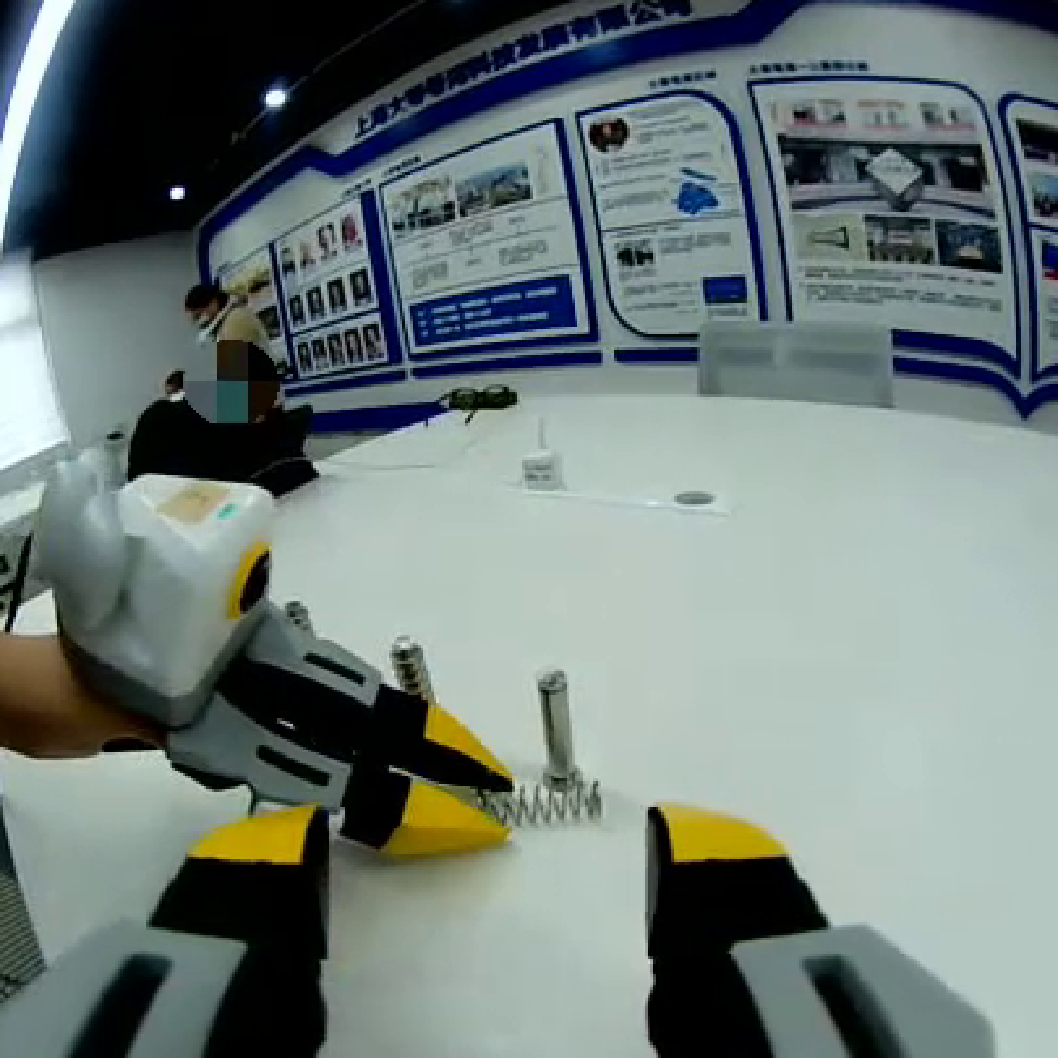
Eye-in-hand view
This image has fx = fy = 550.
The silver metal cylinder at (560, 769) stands 6 centimeters high.
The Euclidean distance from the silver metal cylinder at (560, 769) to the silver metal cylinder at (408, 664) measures 8 centimeters.
